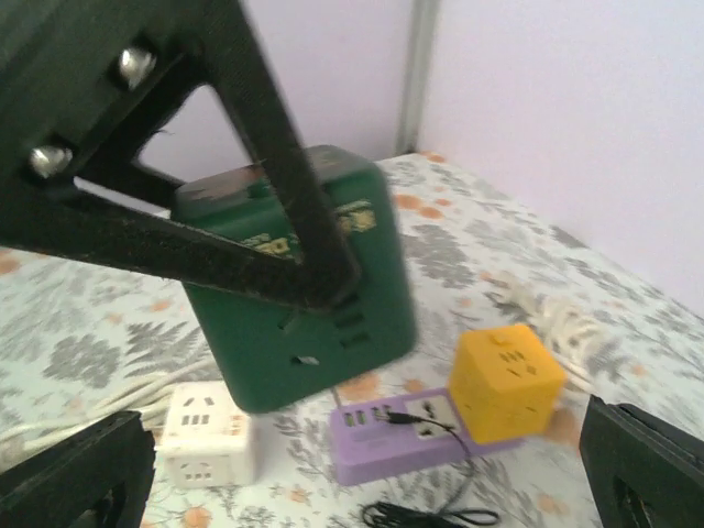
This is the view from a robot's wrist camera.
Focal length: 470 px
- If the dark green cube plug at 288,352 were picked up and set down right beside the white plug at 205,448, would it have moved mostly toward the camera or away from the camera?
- Away from the camera
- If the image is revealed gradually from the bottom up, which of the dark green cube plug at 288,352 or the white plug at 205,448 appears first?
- The white plug
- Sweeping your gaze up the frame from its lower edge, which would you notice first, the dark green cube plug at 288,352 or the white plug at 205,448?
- The white plug
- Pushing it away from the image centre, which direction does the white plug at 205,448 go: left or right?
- Left
